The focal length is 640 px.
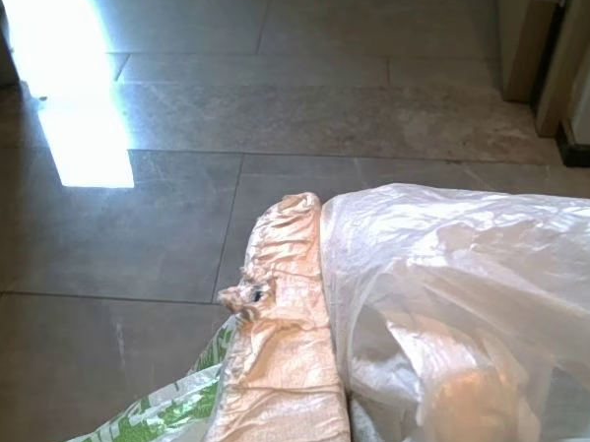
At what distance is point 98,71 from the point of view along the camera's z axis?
57.34 inches

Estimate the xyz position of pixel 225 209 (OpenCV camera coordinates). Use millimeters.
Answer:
(-123, -19, 1100)

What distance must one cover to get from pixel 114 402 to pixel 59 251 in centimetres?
31.6

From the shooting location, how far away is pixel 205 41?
155.1 centimetres

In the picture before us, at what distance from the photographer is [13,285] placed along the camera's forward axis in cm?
97.6

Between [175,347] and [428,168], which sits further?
[428,168]

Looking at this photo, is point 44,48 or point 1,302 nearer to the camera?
point 1,302

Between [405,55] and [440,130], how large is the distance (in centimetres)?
30.2

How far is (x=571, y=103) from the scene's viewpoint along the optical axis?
3.842ft

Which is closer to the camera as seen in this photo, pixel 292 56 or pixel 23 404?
pixel 23 404

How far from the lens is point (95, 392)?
0.837m

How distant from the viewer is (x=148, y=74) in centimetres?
143.7

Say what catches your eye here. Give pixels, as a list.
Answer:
- trash bag (573, 310)

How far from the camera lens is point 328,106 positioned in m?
1.331

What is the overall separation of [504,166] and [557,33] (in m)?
0.269

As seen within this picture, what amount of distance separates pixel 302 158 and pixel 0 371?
0.635m

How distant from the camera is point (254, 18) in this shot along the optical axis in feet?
5.372

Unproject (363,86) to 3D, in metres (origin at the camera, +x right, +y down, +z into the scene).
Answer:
(0.145, -0.287, 1.389)
